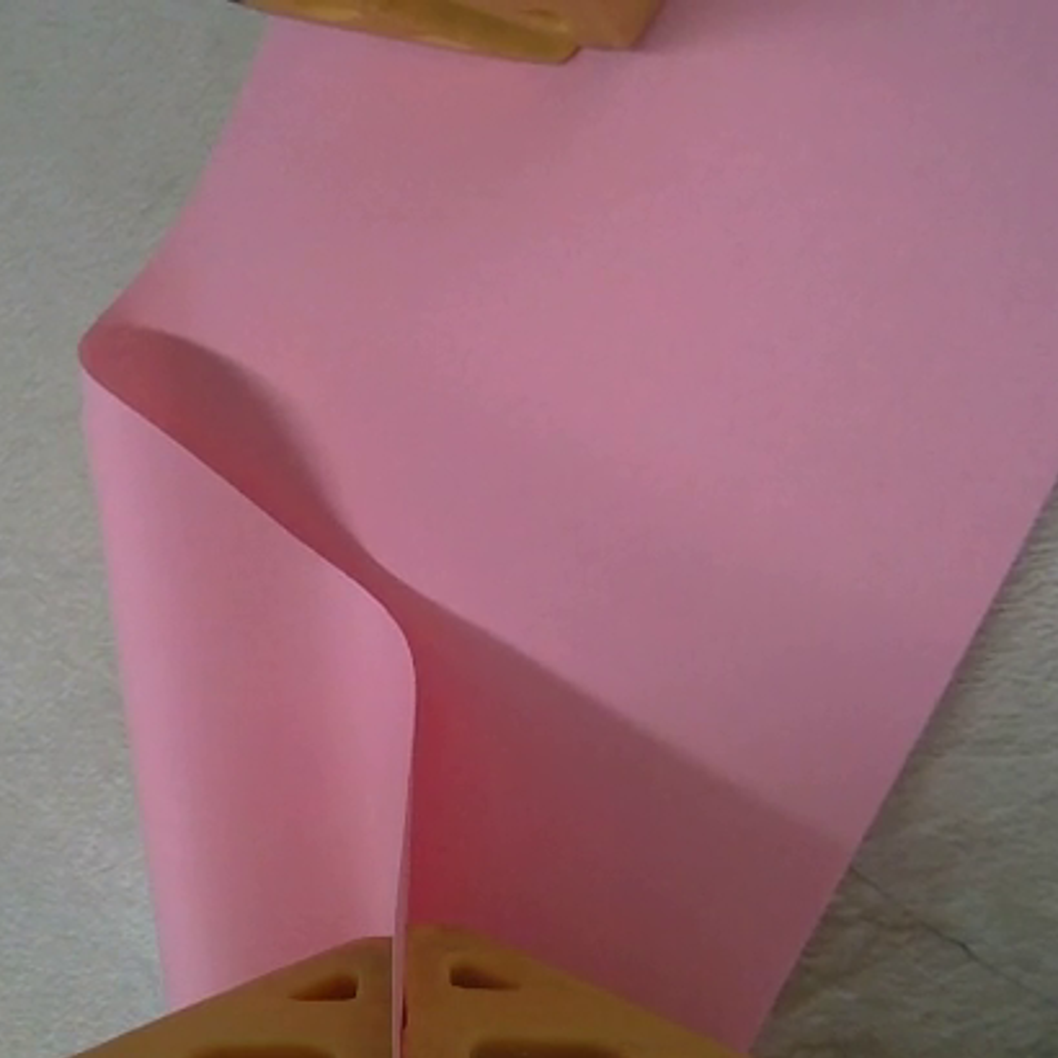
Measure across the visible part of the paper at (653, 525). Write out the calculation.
Actual size: about 9.4 cm
Endpoints: (104, 525), (1030, 525)
Size in the image = 1030 - 104 = 926 px
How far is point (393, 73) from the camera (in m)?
0.11
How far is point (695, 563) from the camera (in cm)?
9.0
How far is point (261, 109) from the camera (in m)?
0.12
